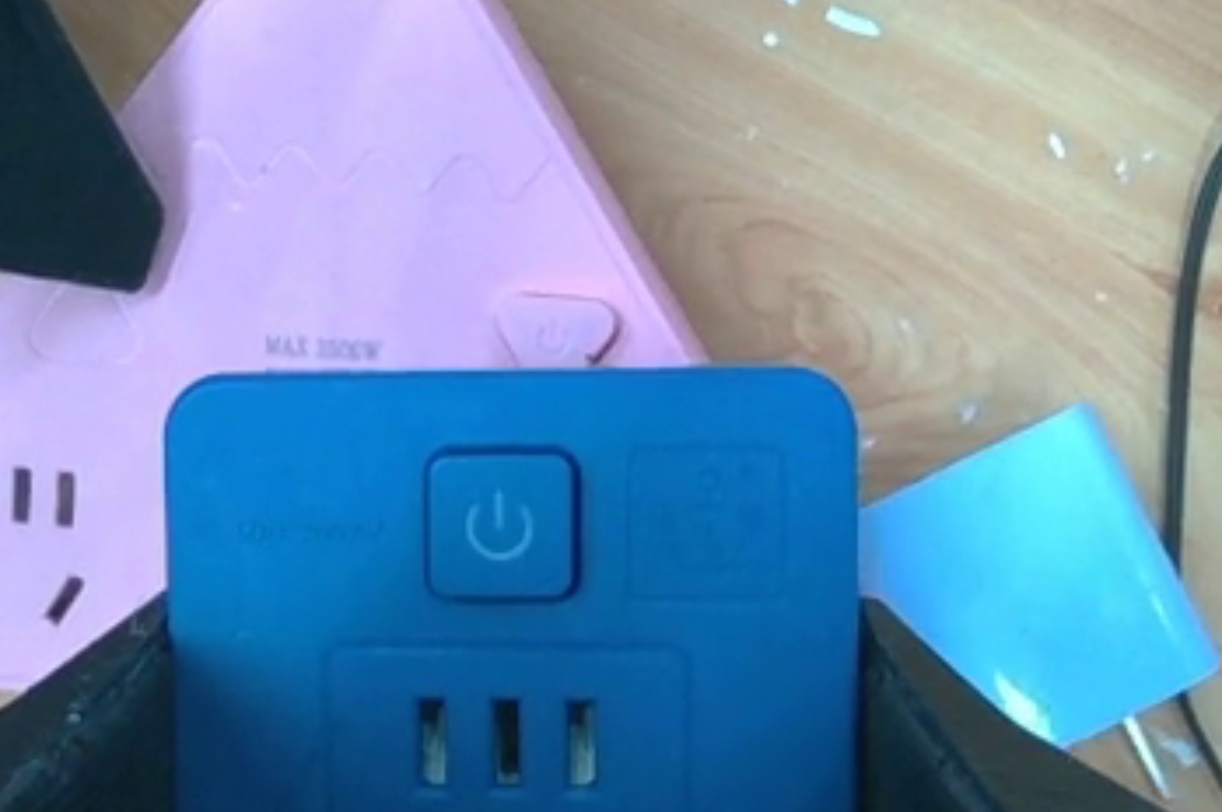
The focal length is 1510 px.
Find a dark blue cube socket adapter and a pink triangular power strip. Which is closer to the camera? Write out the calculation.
Dark blue cube socket adapter: at (512, 565), depth ≈ 12.3 cm
Pink triangular power strip: at (400, 239), depth ≈ 20.1 cm
Comparison: 12.3 < 20.1
Answer: dark blue cube socket adapter
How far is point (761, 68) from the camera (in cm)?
24.4
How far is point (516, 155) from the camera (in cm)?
19.9
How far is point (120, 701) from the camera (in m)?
0.12
